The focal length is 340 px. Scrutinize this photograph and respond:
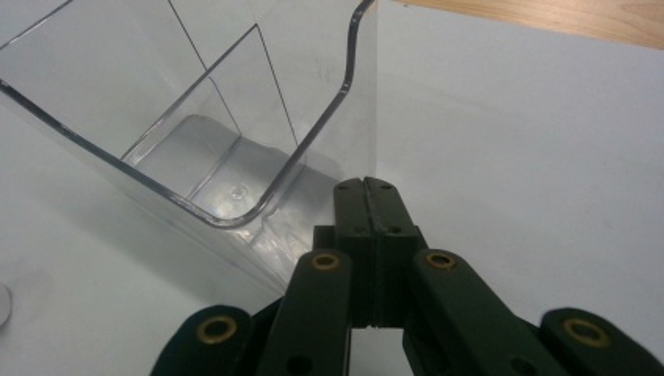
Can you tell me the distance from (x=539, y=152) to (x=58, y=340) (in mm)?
231

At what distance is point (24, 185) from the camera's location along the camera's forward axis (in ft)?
0.624

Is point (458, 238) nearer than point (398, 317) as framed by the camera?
No

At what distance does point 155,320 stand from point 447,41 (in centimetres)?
21.3

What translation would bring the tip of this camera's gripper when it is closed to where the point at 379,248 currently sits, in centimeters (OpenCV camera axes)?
(0.2, 0.6, -3.4)

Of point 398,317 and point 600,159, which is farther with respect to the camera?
point 600,159

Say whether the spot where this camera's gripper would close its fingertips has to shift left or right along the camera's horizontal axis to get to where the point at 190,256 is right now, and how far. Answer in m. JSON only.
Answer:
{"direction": "left", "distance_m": 0.073}

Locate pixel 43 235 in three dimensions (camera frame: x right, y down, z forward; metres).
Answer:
(-0.146, 0.024, 0.172)

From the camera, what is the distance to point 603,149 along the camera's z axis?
15.7 centimetres

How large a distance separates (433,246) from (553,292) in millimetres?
47

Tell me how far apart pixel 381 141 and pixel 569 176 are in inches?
3.42

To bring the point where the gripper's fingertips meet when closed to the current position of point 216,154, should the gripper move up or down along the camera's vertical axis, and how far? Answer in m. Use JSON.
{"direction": "up", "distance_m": 0.027}

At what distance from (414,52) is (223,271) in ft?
0.532

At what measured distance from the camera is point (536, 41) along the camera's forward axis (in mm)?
196

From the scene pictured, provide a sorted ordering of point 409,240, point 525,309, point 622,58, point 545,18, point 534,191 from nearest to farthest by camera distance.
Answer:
point 409,240
point 525,309
point 534,191
point 622,58
point 545,18

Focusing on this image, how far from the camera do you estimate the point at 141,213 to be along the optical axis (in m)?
0.169

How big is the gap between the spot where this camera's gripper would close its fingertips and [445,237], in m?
0.054

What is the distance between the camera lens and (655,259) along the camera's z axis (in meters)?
0.132

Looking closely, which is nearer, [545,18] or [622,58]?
[622,58]

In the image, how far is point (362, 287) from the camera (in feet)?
0.257

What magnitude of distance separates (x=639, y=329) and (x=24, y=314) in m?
0.250

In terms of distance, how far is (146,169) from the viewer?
7.31 inches

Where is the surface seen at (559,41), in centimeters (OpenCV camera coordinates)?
(13.2, -8.5, 19.4)

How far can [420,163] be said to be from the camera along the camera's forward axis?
0.165 metres

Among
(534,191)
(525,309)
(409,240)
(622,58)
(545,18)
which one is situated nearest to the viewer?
(409,240)

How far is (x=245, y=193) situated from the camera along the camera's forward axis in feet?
0.561

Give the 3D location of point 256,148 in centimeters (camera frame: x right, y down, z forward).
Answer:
(-4.1, -2.2, 18.5)
